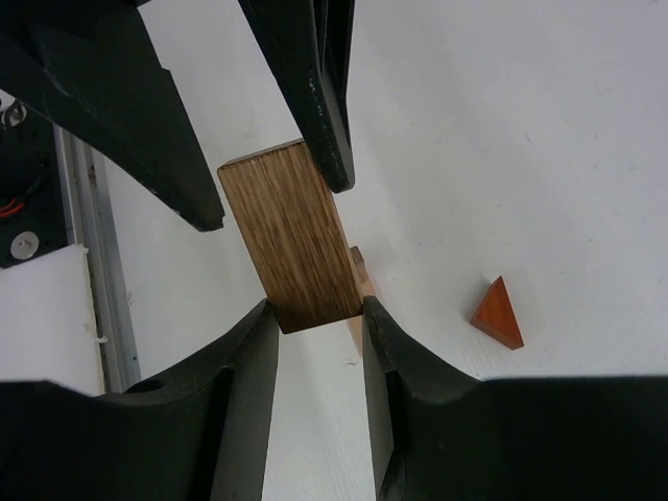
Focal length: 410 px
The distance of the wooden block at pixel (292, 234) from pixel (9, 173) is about 41.7 centimeters.
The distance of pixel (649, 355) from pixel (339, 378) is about 25.4 centimeters.
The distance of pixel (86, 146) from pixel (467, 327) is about 45.2 centimeters.
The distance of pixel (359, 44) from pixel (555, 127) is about 23.1 centimeters.
